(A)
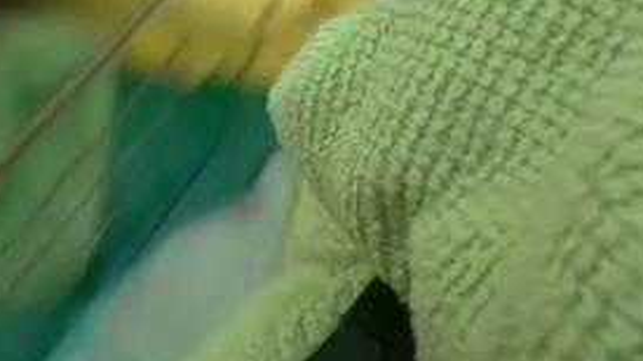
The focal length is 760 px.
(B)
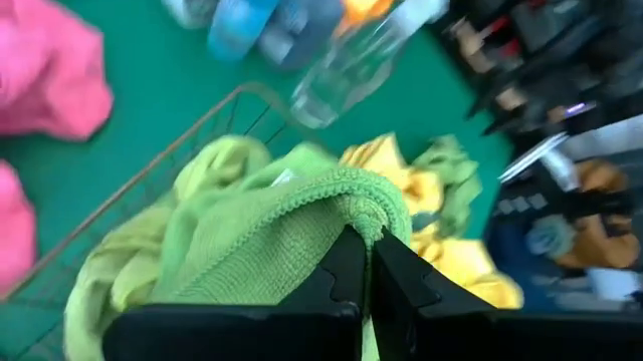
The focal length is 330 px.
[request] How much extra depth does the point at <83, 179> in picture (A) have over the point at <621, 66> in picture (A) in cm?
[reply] 28.9 cm
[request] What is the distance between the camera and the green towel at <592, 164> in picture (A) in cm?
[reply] 6.6 cm
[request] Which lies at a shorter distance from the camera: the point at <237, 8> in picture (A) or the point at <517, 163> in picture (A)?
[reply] the point at <517, 163> in picture (A)
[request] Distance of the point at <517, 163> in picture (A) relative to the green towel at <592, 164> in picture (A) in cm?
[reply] 0.9 cm
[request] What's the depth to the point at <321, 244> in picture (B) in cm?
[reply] 10.7 cm
